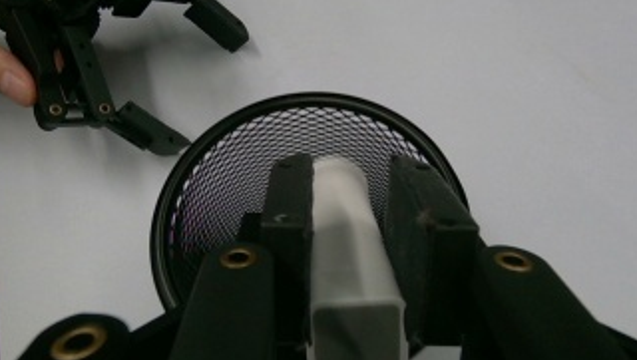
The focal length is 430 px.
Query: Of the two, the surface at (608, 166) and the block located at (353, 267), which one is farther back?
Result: Farther: the surface at (608, 166)
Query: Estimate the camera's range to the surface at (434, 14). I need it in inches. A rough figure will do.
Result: 12 inches from the camera.
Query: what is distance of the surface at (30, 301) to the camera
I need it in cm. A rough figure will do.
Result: I'd estimate 21 centimeters.
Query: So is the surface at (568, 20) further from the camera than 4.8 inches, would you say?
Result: yes
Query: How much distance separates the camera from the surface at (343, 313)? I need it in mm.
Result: Around 84 millimeters.
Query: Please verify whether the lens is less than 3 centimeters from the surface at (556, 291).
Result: no
